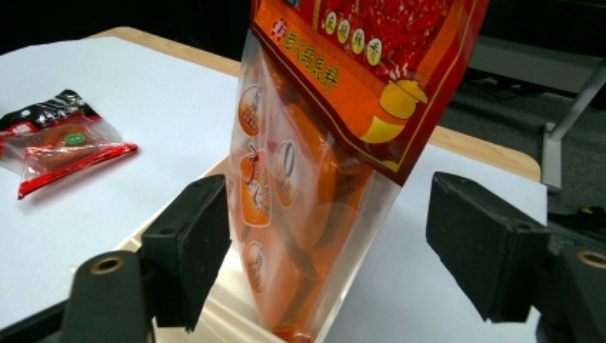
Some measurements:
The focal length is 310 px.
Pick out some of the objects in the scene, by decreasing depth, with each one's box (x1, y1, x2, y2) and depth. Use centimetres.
small red snack package: [0, 90, 137, 200]; 32.5 cm
red and orange food package: [227, 0, 487, 342]; 12.2 cm

